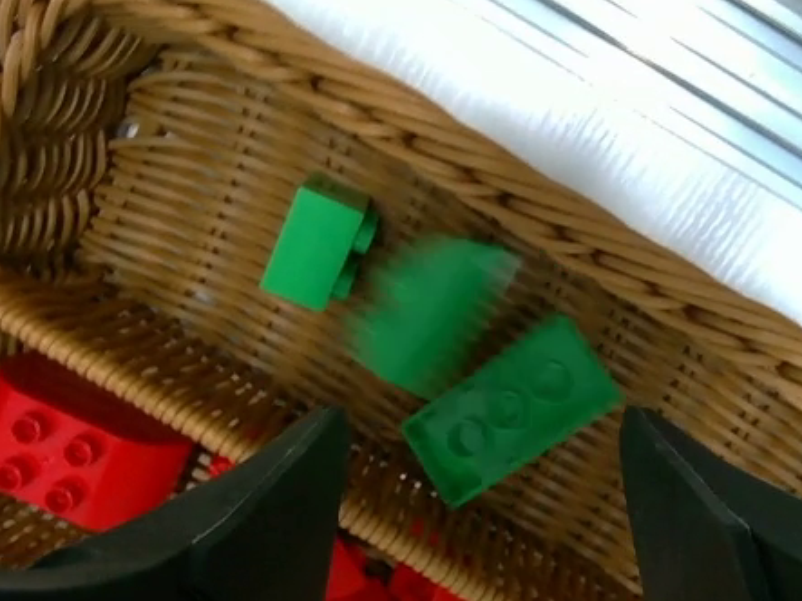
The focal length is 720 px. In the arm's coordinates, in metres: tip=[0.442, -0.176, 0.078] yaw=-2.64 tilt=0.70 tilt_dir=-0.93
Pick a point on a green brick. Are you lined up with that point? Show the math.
Green brick: pixel (544, 388)
Spot straight below the gripper: (507, 362)
Gap right in the picture ~ 0.010 m
Gap up in the picture ~ -0.007 m
Picture right, in the arm's axes = (cos(yaw), sin(yaw)) = (cos(-2.64), sin(-2.64)) = (-0.877, -0.481)
Picture up, in the arm's axes = (-sin(yaw), cos(yaw)) = (0.481, -0.877)
Move = gap right * picture right + gap up * picture up = 0.010 * (-0.877, -0.481) + (-0.007) * (0.481, -0.877) = (-0.012, 0.001) m
Goal = tip + move = (0.442, -0.176) + (-0.012, 0.001) = (0.430, -0.175) m
Distance to move = sqrt((-0.012)**2 + 0.001**2) = 0.012 m
Lined up (within 0.02 m)? 0.012 < 0.02, so yes
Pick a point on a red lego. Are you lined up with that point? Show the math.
Red lego: pixel (57, 442)
Spot straight below the gripper: (507, 362)
Gap right in the picture ~ -0.132 m
Gap up in the picture ~ -0.023 m
Picture right, in the arm's axes = (cos(yaw), sin(yaw)) = (cos(-2.64), sin(-2.64)) = (-0.877, -0.481)
Picture up, in the arm's axes = (-sin(yaw), cos(yaw)) = (0.481, -0.877)
Move = gap right * picture right + gap up * picture up = -0.132 * (-0.877, -0.481) + (-0.023) * (0.481, -0.877) = (0.105, 0.084) m
Goal = tip + move = (0.442, -0.176) + (0.105, 0.084) = (0.547, -0.092) m
Distance to move = sqrt(0.105**2 + 0.084**2) = 0.134 m
Lined up (within 0.02 m)? 0.134 >= 0.02, so no
